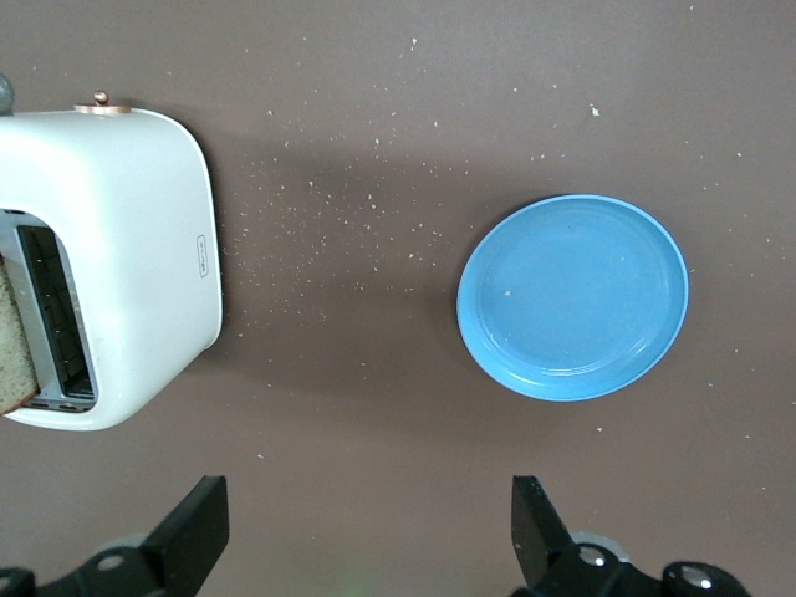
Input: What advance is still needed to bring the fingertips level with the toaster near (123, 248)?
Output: 161mm
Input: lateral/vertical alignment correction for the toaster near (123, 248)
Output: left 174mm / up 85mm
